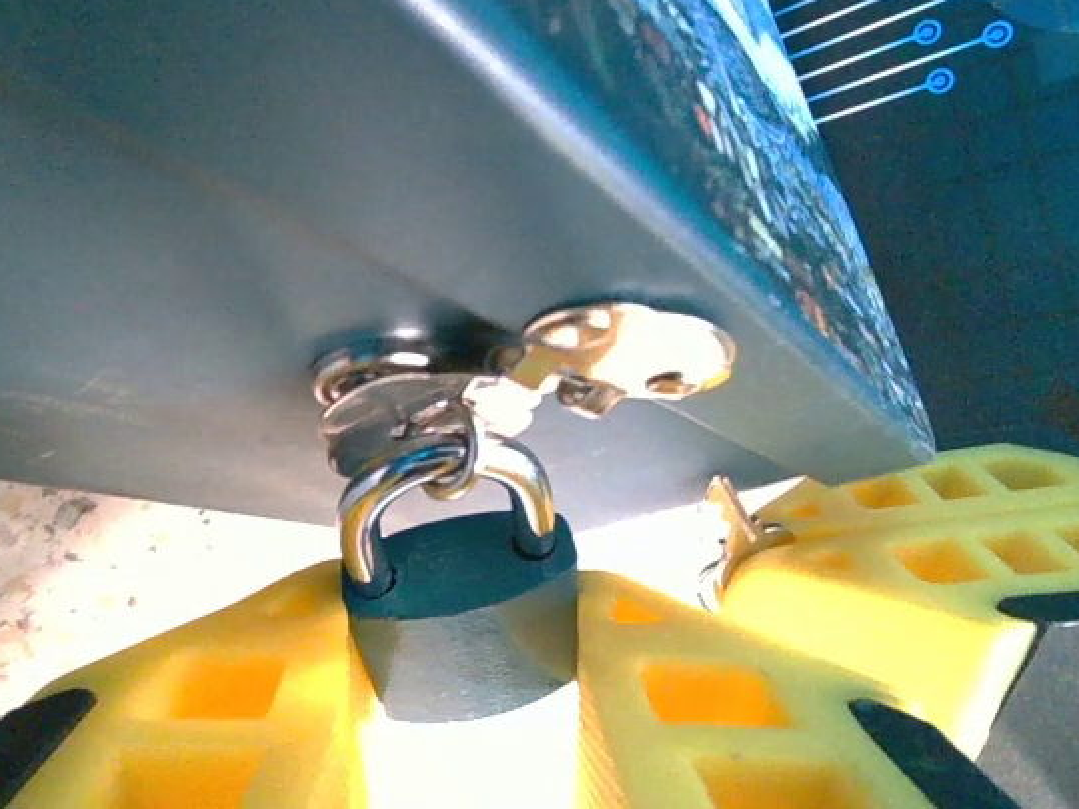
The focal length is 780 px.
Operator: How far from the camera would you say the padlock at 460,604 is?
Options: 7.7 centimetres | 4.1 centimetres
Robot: 7.7 centimetres
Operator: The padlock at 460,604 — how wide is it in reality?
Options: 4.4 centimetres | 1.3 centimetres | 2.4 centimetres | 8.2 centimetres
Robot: 2.4 centimetres
